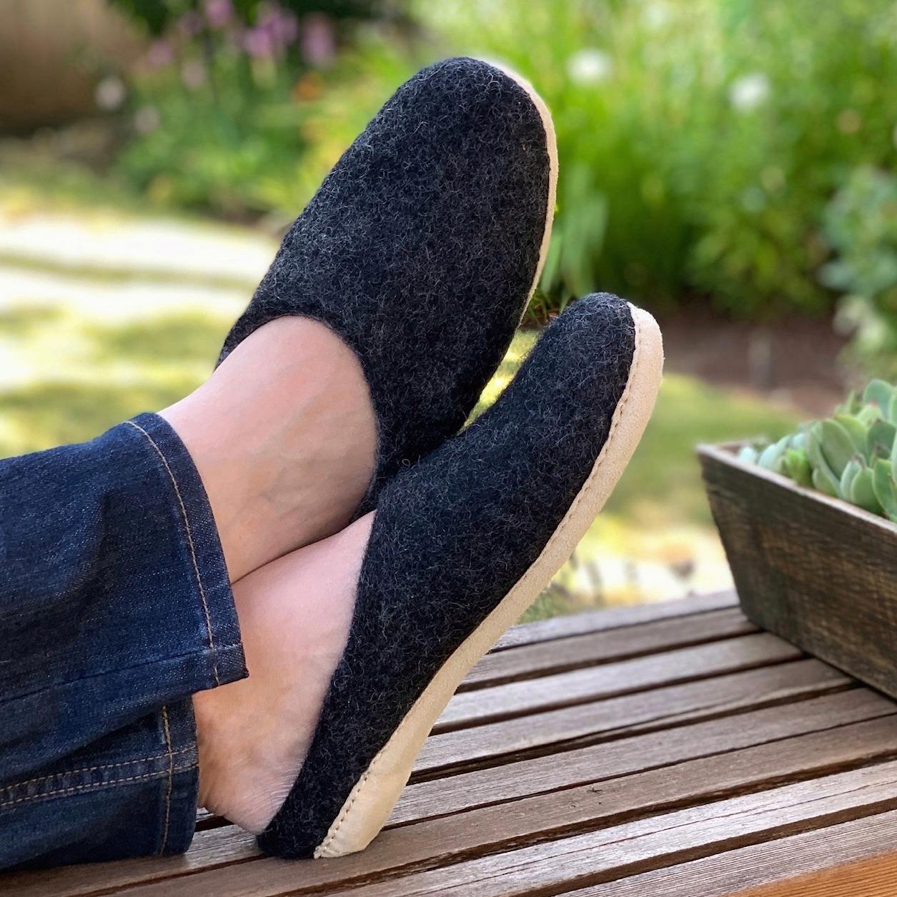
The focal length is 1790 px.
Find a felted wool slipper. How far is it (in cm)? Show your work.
Location: (470, 563)
Edge pixels: (281, 855), (627, 303)
Span in pixels = √((627 − 281)² + (855 − 303)²) = 651 px
Actual span ≈ 24.5 cm
Distance from the camera = focal length × actual span / span in pixels = 1790 × 24.5 / 651 = 67.4 cm
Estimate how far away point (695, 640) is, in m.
0.891
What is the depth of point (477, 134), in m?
0.720
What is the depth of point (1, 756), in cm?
63.3
